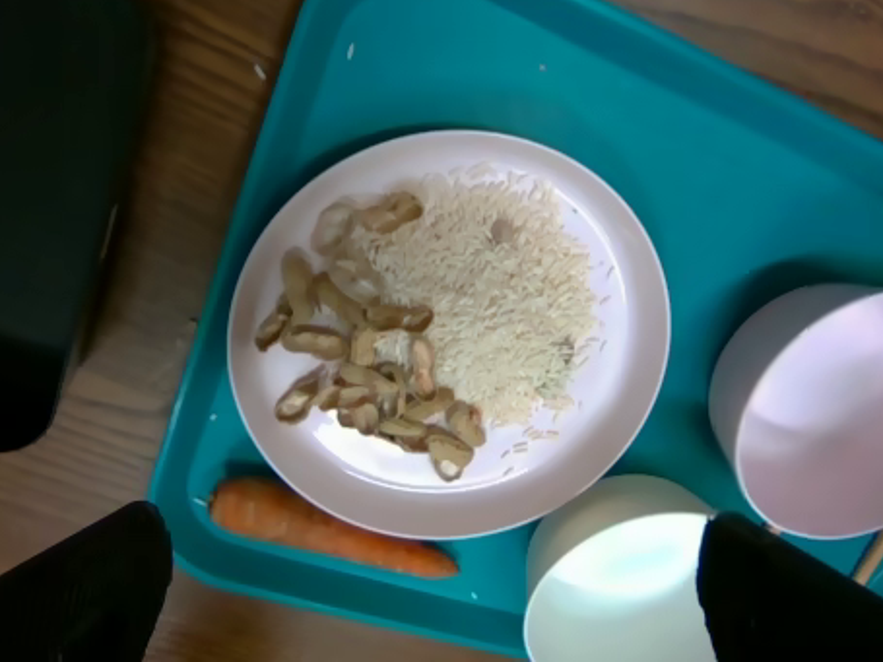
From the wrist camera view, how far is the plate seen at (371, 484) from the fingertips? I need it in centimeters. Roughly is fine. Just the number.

21

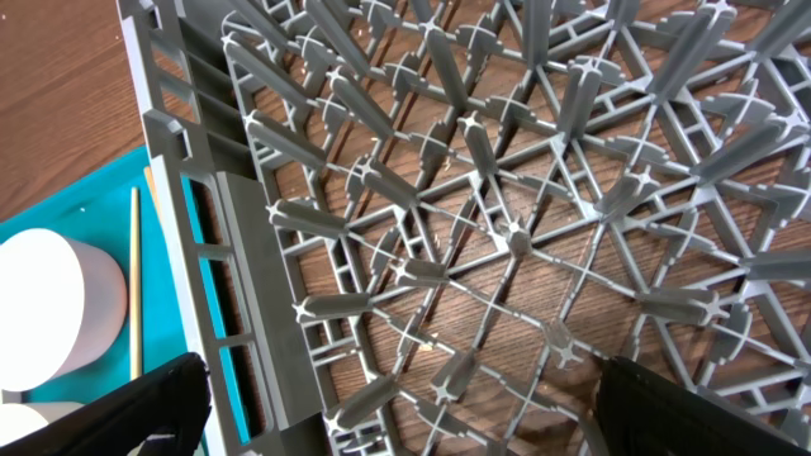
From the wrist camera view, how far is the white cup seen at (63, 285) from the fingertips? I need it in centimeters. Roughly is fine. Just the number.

32

